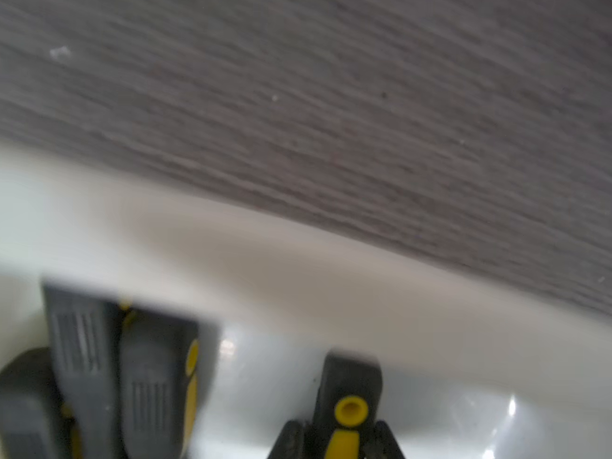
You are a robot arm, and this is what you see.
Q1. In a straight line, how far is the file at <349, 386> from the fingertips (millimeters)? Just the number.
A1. 25

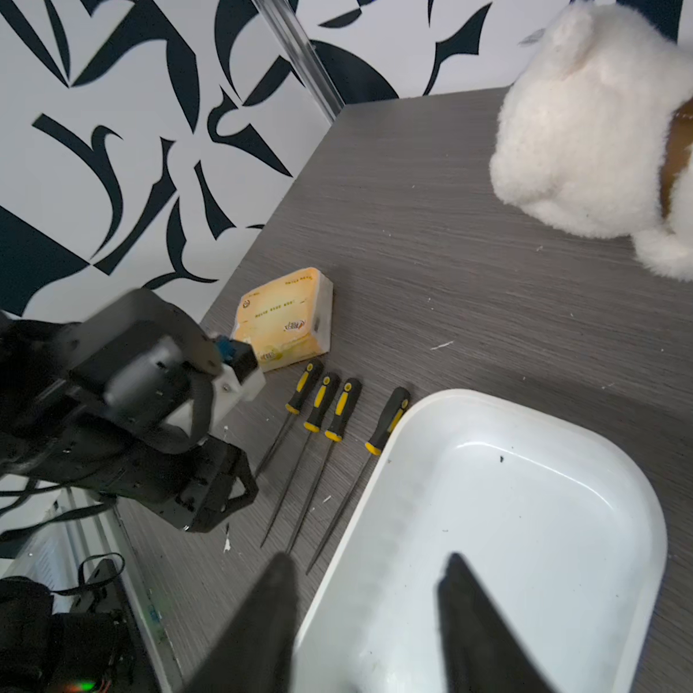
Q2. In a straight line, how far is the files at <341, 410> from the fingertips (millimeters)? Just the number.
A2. 300

